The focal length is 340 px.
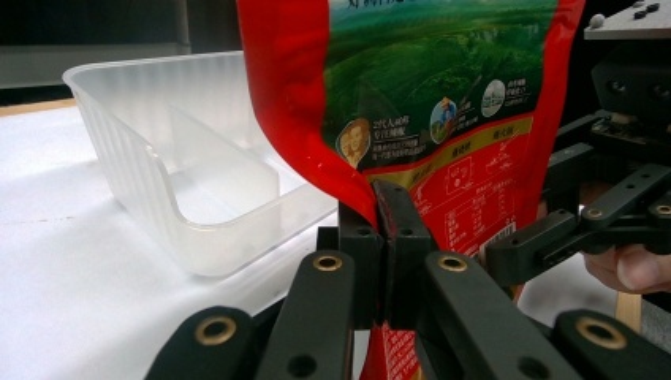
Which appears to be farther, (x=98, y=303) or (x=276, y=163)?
(x=276, y=163)

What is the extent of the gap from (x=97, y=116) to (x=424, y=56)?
0.593ft

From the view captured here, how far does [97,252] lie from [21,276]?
0.118 ft

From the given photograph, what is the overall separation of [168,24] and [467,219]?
1.85 m

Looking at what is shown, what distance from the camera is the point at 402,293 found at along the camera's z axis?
7.9 cm

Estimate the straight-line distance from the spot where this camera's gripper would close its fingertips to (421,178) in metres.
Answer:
0.02

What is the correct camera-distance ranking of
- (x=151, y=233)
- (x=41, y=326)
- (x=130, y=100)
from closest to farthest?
(x=41, y=326)
(x=151, y=233)
(x=130, y=100)

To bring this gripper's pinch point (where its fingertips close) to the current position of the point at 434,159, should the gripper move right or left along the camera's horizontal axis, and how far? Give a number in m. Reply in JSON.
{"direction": "right", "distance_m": 0.027}

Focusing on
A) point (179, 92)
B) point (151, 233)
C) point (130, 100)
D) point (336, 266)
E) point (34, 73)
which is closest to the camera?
point (336, 266)

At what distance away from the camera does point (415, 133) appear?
0.12 meters

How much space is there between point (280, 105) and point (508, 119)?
0.338 ft

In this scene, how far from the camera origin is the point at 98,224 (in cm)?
23.2

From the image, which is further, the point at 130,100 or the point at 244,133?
the point at 244,133

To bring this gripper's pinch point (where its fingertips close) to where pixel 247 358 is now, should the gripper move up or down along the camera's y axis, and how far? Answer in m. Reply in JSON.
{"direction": "down", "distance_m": 0.019}

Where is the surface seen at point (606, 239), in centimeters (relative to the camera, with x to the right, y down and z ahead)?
(11.5, 2.1, 14.3)

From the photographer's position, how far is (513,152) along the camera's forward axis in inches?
5.83

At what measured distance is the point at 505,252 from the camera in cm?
14.0

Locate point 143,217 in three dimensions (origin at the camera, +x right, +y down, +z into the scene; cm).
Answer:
(-12.2, 1.8, 21.7)

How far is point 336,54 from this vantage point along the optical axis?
3.85 inches

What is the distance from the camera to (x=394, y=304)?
8.0 cm

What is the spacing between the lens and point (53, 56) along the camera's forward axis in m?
1.36

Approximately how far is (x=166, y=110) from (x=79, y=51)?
156.5 centimetres

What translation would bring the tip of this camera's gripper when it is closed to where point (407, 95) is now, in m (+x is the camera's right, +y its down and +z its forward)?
(0.014, -0.038, 0.003)

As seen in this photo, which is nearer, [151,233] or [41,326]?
[41,326]

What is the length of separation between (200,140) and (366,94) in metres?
0.18

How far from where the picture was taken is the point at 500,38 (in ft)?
0.41

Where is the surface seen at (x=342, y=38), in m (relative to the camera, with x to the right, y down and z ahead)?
(0.002, -0.040, 0.091)
